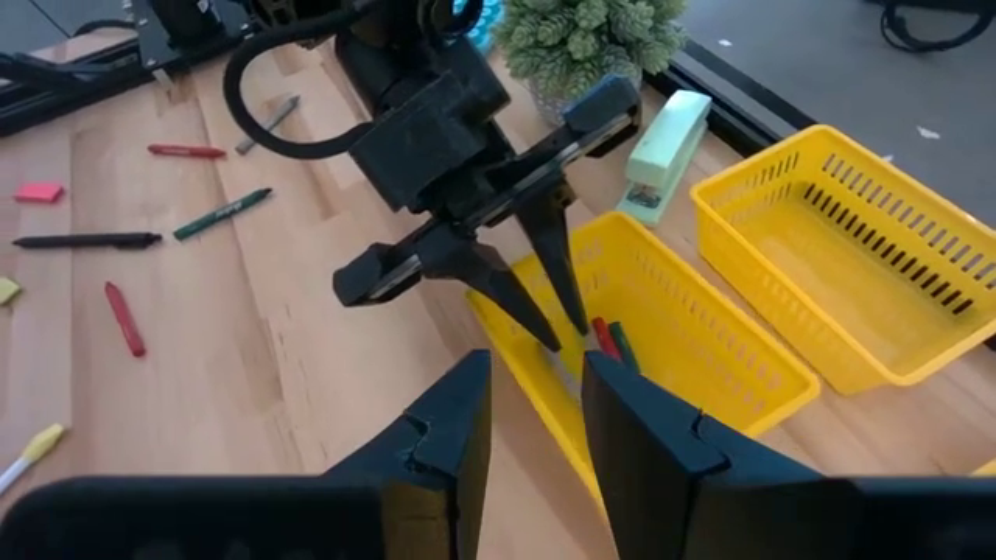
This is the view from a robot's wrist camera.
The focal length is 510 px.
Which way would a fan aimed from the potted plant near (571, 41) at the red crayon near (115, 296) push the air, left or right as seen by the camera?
Left.
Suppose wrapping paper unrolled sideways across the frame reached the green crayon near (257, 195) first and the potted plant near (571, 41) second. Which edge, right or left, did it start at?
Left.
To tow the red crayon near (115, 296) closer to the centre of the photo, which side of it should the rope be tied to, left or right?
Right.
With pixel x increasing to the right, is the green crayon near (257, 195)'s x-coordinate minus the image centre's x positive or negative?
Negative.
